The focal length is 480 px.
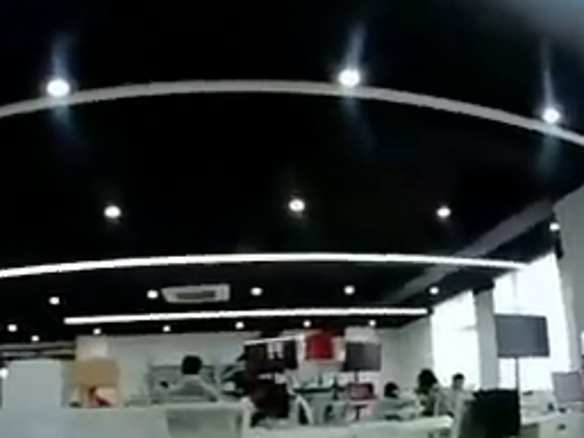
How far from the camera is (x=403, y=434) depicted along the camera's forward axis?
7.409 feet

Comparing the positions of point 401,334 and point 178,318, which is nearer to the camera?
point 178,318

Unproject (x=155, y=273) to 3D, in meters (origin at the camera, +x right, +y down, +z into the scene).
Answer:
(-1.455, 0.576, 4.992)

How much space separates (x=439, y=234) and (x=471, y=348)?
161.0 centimetres

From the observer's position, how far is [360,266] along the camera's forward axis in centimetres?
554.5

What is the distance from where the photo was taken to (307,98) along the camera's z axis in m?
3.431

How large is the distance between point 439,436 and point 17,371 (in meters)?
2.299

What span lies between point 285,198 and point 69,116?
7.118 feet

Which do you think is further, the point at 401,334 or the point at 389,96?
the point at 401,334

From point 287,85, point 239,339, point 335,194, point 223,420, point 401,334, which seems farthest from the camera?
point 401,334

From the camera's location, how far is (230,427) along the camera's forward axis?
6.587ft

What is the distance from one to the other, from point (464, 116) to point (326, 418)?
2566 millimetres

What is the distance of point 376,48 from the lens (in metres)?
2.926

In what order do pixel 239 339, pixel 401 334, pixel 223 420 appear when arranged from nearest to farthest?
1. pixel 223 420
2. pixel 239 339
3. pixel 401 334

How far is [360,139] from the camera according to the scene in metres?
3.921

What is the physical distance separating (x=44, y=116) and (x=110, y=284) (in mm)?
2354

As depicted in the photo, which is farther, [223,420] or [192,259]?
[192,259]

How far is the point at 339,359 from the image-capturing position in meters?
5.532

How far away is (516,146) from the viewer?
4006 millimetres

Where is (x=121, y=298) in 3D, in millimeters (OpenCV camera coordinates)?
(-1810, 830, 4851)

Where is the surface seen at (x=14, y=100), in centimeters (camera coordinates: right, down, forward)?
(-167.2, -87.6, 270.3)

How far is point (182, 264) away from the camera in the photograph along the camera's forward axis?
5.041 m

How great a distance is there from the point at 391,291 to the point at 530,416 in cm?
323.9
